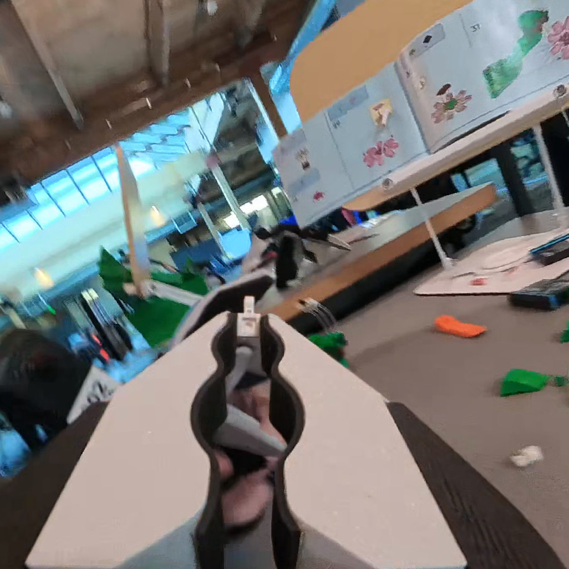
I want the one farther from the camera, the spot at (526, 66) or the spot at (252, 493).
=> spot at (526, 66)
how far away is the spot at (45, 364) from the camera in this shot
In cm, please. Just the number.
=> 23.7
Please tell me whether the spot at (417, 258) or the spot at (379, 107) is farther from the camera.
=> spot at (417, 258)
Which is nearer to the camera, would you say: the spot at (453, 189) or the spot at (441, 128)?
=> spot at (441, 128)
